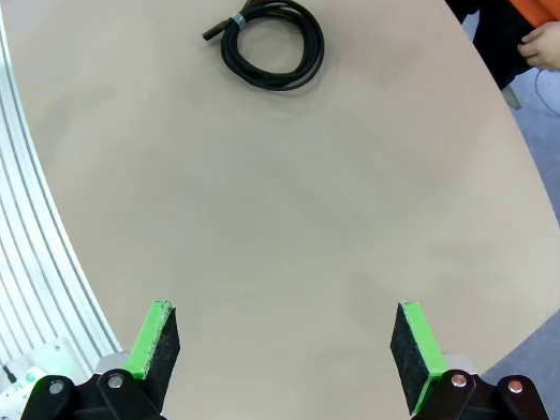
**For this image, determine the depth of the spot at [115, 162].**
43.7 centimeters.

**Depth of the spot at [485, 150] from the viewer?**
47.1 centimeters.

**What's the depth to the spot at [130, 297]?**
42.8 centimeters.

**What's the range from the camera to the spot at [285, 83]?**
44.3 centimeters.

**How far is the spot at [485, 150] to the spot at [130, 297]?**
48.6 centimeters.

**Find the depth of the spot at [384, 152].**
46.0 centimeters.

